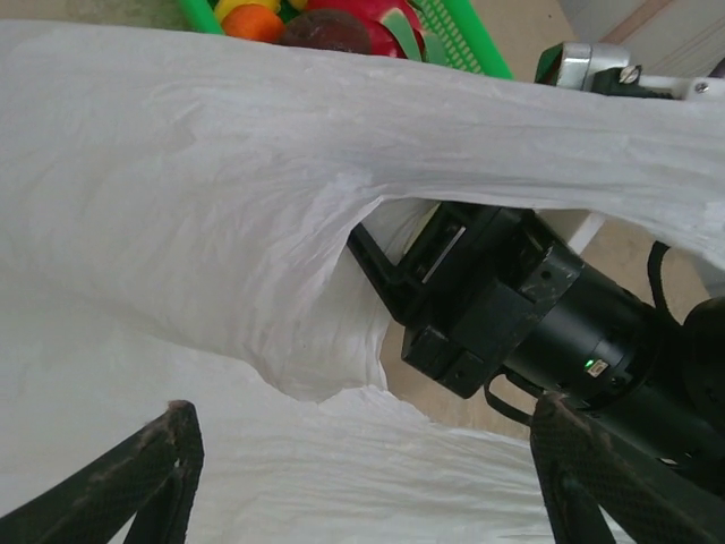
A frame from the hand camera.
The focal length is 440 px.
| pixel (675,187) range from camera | 5.2 inches. |
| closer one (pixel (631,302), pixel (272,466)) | Pixel (631,302). |
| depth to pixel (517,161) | 5.8 inches. |
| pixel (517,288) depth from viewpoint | 5.7 inches. |
